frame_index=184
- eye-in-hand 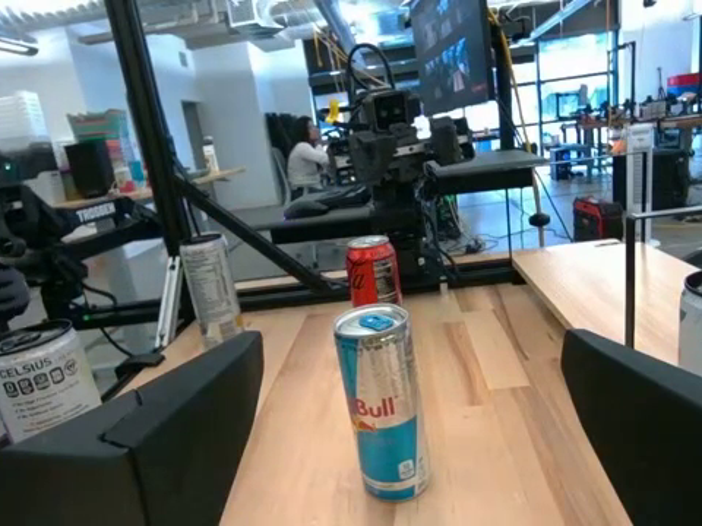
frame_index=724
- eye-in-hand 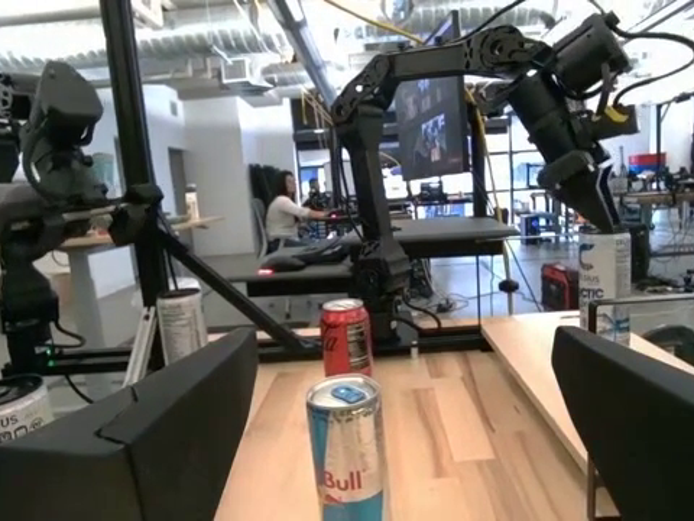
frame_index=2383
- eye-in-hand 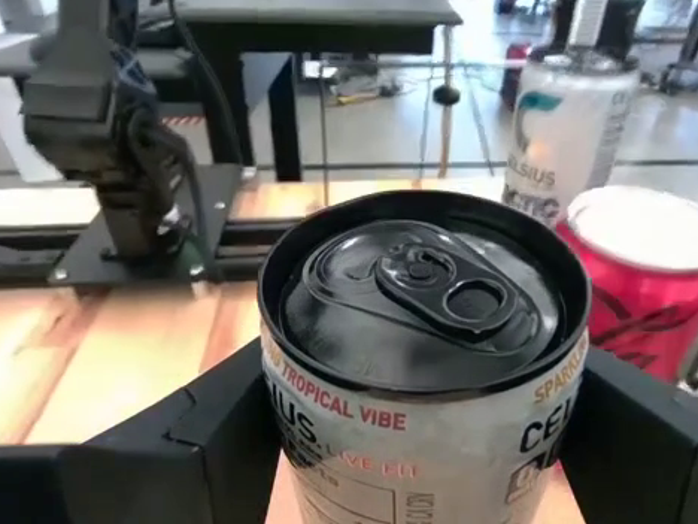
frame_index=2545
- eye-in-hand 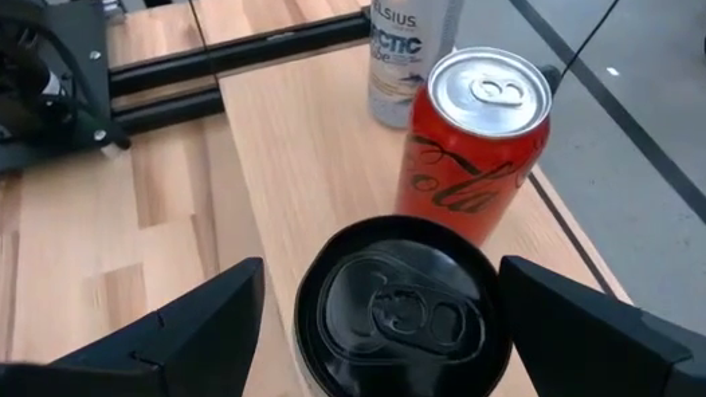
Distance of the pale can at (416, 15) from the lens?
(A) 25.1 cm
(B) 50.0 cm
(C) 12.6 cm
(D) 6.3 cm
(A) 25.1 cm
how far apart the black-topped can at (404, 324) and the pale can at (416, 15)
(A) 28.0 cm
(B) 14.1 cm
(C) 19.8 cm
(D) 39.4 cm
(C) 19.8 cm
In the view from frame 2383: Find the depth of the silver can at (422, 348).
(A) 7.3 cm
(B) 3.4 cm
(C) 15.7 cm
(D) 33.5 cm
(A) 7.3 cm
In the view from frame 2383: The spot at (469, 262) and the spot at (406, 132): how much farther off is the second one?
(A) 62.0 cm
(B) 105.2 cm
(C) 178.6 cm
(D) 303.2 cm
(D) 303.2 cm
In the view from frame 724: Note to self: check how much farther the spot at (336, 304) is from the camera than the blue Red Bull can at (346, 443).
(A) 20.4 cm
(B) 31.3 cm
(B) 31.3 cm
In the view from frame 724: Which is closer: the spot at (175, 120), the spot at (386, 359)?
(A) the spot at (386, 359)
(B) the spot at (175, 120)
(A) the spot at (386, 359)
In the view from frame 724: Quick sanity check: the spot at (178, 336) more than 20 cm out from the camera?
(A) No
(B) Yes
(B) Yes
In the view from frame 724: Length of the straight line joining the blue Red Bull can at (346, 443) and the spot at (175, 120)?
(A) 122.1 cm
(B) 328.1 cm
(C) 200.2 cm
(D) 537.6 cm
(D) 537.6 cm
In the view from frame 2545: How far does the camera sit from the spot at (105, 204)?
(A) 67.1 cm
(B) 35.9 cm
(B) 35.9 cm
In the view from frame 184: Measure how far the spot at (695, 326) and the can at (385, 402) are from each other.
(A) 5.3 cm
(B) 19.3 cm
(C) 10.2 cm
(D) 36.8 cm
(B) 19.3 cm
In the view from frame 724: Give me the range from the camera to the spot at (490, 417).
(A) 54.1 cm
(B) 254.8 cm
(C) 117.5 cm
(A) 54.1 cm
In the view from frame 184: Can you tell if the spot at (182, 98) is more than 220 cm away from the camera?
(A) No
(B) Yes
(B) Yes
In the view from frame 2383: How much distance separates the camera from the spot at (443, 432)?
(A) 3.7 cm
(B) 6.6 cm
(B) 6.6 cm
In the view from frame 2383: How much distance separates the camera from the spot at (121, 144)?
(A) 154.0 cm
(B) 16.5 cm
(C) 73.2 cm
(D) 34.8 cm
(D) 34.8 cm
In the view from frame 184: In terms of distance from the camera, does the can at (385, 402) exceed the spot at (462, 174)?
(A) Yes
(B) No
(B) No
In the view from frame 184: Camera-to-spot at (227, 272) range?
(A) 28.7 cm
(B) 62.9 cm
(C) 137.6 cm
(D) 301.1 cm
(B) 62.9 cm
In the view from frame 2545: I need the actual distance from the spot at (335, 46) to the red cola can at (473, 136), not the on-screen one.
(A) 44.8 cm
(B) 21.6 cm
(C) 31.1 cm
(C) 31.1 cm
